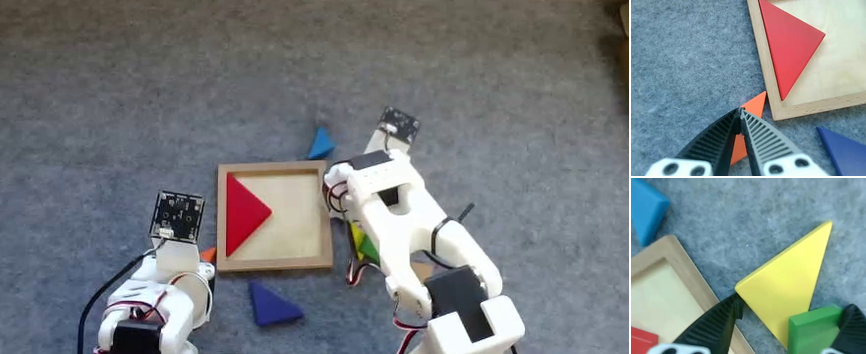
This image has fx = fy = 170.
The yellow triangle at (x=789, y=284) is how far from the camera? around 100 millimetres
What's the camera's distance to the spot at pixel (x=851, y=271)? around 101 millimetres
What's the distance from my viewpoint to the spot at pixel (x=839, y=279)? around 103 millimetres
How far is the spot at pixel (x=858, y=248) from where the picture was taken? around 97 millimetres
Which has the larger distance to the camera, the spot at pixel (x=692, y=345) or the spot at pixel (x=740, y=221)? the spot at pixel (x=740, y=221)
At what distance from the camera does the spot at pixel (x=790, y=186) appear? around 91 millimetres
